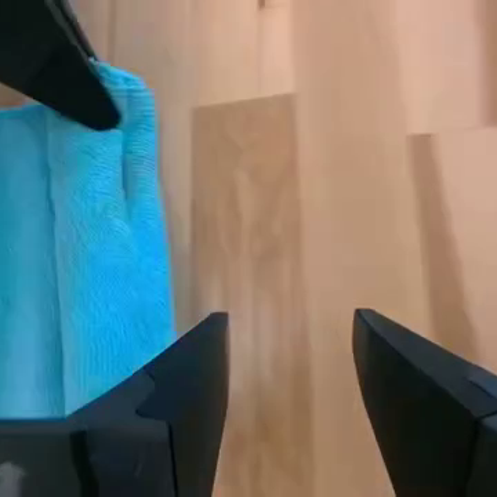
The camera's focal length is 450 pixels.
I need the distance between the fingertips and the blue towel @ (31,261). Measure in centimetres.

Around 12.9 centimetres

